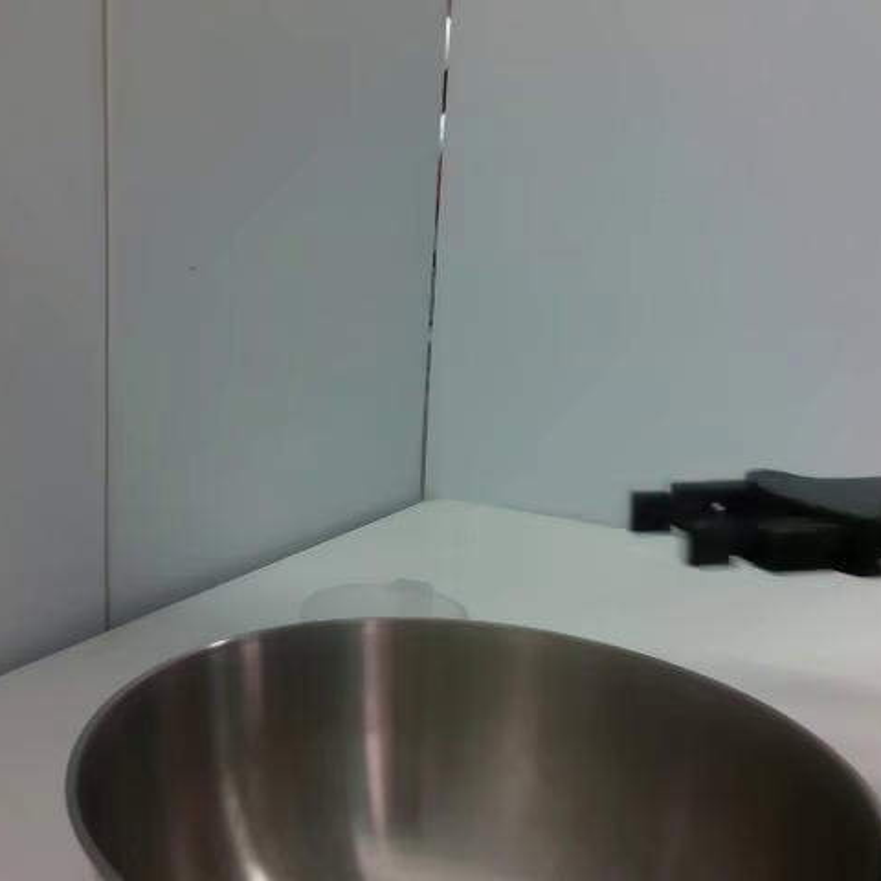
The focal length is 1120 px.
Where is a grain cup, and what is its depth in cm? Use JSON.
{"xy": [382, 601], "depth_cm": 72.2}
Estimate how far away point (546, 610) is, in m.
0.710
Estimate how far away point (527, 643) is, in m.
0.424
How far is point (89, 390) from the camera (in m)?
0.629
